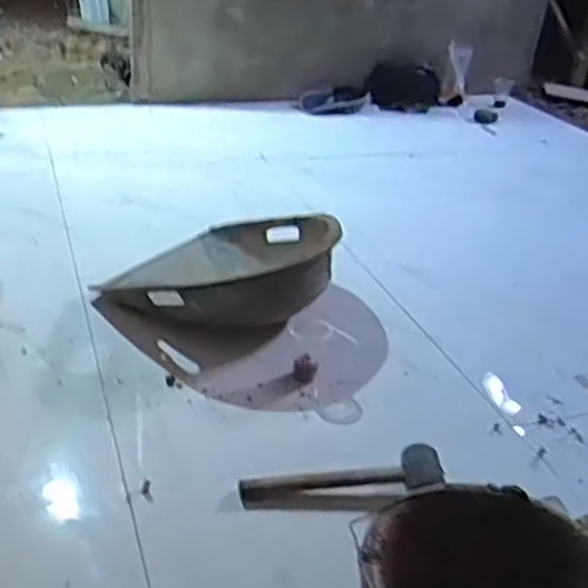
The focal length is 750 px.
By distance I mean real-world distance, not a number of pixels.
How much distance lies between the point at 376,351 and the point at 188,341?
13.16 inches

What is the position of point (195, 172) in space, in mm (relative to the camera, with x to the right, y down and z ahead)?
(-298, -364, 2197)

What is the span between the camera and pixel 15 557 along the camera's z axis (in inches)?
34.86

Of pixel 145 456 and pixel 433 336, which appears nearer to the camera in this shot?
pixel 145 456

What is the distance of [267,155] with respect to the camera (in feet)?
7.45

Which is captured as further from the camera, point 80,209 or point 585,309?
point 80,209

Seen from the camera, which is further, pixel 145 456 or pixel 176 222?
pixel 176 222

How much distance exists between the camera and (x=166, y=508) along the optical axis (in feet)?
3.25

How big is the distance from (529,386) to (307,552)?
0.52 metres

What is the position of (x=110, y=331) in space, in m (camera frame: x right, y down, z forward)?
(-0.331, 0.066, 1.318)

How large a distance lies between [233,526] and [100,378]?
365 millimetres

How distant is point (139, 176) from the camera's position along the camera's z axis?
2075mm

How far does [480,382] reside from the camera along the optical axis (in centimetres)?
127.7

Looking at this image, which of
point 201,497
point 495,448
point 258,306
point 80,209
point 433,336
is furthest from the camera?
point 80,209

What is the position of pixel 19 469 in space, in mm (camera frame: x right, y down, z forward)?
(-382, 243, 1012)

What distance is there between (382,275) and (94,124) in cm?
124.7

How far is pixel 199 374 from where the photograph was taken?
1232 mm

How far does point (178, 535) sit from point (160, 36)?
192.1 centimetres

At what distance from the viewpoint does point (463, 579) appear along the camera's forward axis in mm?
788

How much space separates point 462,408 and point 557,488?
18.8 cm

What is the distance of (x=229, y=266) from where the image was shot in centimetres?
153.8

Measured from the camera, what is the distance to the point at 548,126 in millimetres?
2682

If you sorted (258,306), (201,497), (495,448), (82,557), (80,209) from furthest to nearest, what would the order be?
(80,209), (258,306), (495,448), (201,497), (82,557)
